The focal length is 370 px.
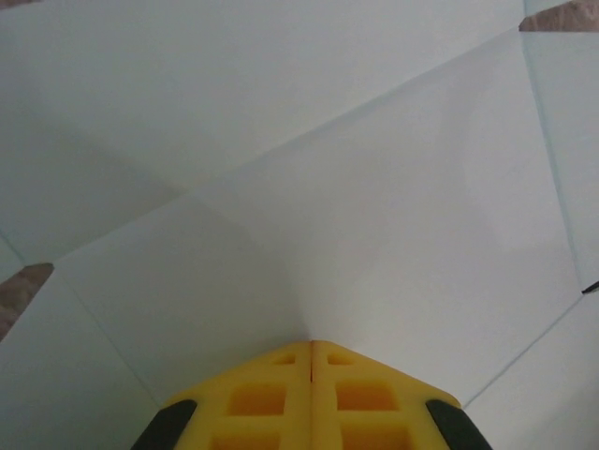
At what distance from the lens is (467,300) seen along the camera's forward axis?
116 mm

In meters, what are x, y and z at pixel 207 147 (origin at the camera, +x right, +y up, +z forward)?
(-0.021, 0.017, 0.079)

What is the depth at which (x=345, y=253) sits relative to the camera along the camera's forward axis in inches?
3.78

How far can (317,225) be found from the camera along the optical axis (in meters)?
0.092

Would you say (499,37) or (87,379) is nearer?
(87,379)

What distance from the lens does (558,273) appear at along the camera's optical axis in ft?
0.436

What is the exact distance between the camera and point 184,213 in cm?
7.9

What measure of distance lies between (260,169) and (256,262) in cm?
2.2

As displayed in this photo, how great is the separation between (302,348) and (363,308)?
2.4 centimetres

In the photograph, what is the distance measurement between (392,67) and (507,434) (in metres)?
0.131

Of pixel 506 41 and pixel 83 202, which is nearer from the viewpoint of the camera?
pixel 83 202

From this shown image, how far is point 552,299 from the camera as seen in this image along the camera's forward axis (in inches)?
5.25

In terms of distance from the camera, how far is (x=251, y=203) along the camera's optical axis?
0.085 metres

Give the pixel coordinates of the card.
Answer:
(282, 141)

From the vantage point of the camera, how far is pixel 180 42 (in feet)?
0.242

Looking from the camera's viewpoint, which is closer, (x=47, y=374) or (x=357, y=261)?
(x=47, y=374)

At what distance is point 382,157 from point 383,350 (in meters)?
0.054

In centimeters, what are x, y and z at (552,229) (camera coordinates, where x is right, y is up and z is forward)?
(8.8, -0.1, 12.8)
